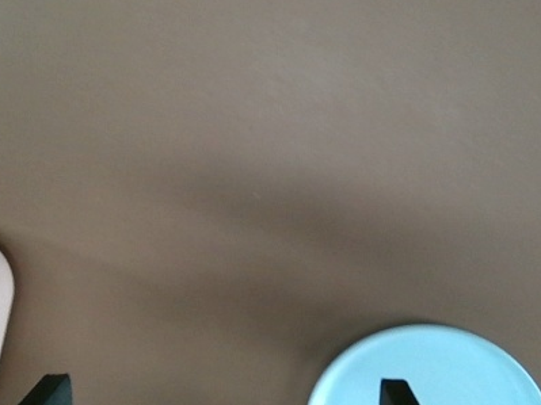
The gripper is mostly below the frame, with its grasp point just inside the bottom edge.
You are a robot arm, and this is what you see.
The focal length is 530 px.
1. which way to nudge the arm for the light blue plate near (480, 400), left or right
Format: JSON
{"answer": "right"}
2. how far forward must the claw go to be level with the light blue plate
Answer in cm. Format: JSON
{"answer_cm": 22.6}
